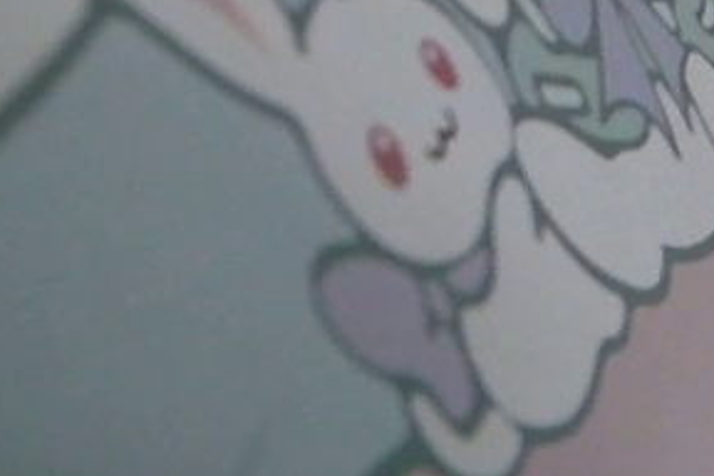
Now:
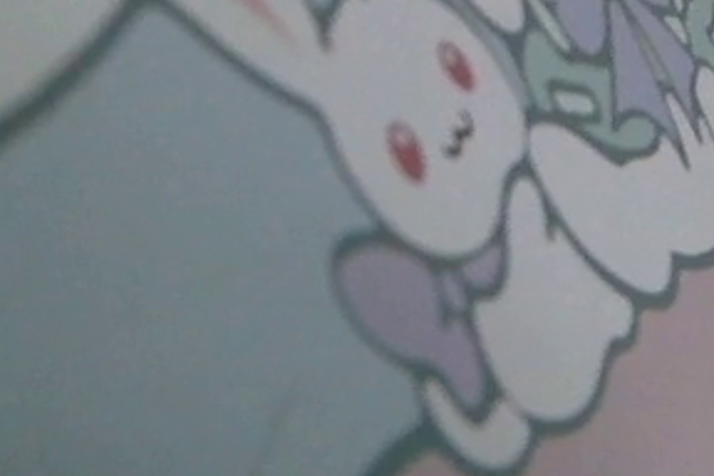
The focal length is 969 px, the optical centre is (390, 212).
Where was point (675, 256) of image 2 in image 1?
moved
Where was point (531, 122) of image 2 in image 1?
moved
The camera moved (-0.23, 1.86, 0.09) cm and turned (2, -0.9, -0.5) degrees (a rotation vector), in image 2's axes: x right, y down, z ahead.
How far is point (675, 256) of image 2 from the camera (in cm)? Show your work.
Match in image 1: it moved, so can't triangulate
Depth by eye ≈ 6.5 cm
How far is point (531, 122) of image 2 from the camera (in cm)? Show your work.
Match in image 1: it moved, so can't triangulate
Depth by eye ≈ 5.8 cm
